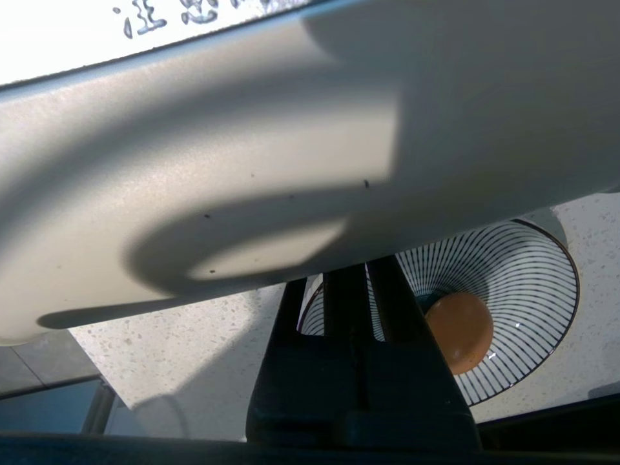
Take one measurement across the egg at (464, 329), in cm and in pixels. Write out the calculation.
Physical span ≈ 4.5 cm
Opposite edges: (447, 295), (480, 362)
Apparent span = √((480 - 447)² + (362 - 295)²) = 75 px
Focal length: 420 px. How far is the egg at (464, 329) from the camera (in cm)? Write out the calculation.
Depth = focal length · physical span / apparent span = 420 · 4.5 / 75 = 25.2 cm
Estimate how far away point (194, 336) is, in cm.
29.2
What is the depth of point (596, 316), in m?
0.32
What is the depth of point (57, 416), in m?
1.37
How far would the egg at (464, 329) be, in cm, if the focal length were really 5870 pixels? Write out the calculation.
Depth = focal length · physical span / apparent span = 5870 · 4.5 / 75 = 352.2 cm
